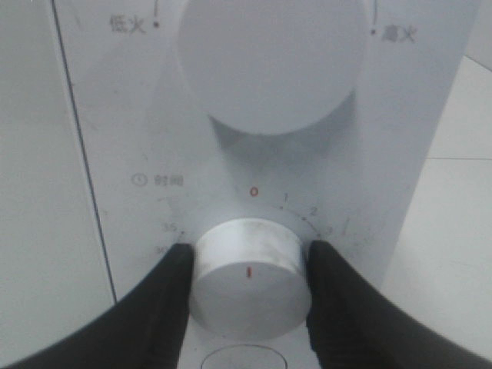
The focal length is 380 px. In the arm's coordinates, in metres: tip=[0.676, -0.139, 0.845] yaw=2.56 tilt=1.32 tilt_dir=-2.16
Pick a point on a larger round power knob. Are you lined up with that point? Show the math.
Larger round power knob: at (269, 62)
Going straight down, the gripper lands at: (246, 269)
Offset right in the picture ≈ -0.001 m
Offset up in the picture ≈ -0.008 m (measured in the arm's xy plane; from this camera angle, the point appears above the landing spot)
Picture right, in the arm's axes = (cos(yaw), sin(yaw)) = (cos(2.56), sin(2.56)) = (-0.836, 0.549)
Picture up, in the arm's axes = (-sin(yaw), cos(yaw)) = (-0.549, -0.836)
Move = offset right × picture right + offset up × picture up = -0.001 × (-0.836, 0.549) + (-0.008) × (-0.549, -0.836) = (0.005, 0.006) m
Target = tip + move = (0.676, -0.139) + (0.005, 0.006) = (0.681, -0.133) m
Length of the move = √(0.005² + 0.006²) = 0.008 m
Lined up (within 0.02 m)? 0.008 < 0.02, so yes
